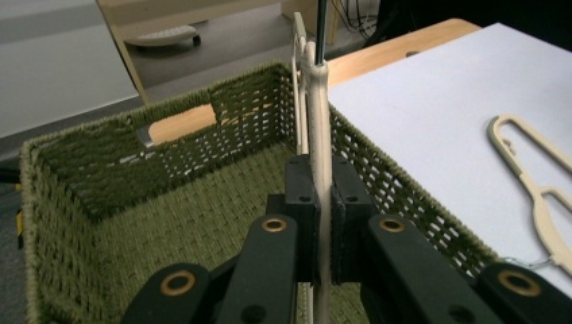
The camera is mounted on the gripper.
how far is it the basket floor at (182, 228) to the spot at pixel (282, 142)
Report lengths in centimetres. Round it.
17 cm

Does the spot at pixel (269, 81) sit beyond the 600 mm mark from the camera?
No

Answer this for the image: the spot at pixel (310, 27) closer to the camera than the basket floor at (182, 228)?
No

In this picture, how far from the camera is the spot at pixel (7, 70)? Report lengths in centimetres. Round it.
The camera is 104 cm from the spot at pixel (7, 70).

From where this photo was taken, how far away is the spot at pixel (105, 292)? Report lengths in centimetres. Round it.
It's about 28 cm away.

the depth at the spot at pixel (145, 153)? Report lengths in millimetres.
Roughly 311 mm from the viewpoint.

